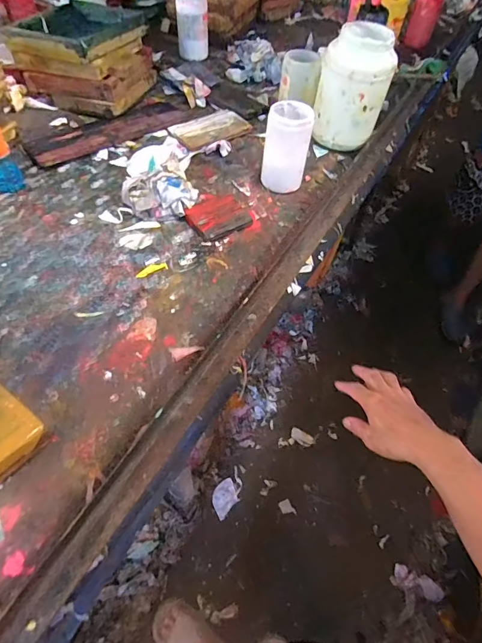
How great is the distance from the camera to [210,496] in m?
1.406

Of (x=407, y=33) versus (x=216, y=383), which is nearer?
(x=216, y=383)

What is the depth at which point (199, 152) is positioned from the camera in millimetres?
996

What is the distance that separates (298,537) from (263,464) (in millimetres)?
269

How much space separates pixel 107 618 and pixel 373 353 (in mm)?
1483

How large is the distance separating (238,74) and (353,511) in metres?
1.550

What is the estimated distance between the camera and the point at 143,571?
1.252 meters

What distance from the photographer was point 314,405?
66.25 inches

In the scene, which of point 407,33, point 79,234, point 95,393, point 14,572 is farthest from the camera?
point 407,33

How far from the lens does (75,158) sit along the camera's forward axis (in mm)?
958

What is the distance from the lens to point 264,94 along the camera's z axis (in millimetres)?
1197

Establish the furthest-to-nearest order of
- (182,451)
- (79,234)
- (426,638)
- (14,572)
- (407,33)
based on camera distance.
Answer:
(407,33) > (426,638) > (79,234) > (182,451) > (14,572)

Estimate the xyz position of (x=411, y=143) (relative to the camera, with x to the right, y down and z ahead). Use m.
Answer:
(1.085, -1.135, 2.529)

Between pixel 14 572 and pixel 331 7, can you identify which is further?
pixel 331 7

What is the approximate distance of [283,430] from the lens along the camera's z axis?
5.263 feet

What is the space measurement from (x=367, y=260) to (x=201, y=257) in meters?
1.716

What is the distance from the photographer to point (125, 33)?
3.492ft

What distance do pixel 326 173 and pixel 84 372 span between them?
0.745m

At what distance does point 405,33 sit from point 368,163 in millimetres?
928

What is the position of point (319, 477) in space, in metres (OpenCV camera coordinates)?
(0.299, 0.594, 1.512)

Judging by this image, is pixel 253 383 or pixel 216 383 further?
pixel 253 383

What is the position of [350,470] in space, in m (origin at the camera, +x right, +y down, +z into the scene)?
(0.420, 0.575, 1.530)

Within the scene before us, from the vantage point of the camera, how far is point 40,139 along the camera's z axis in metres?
1.004
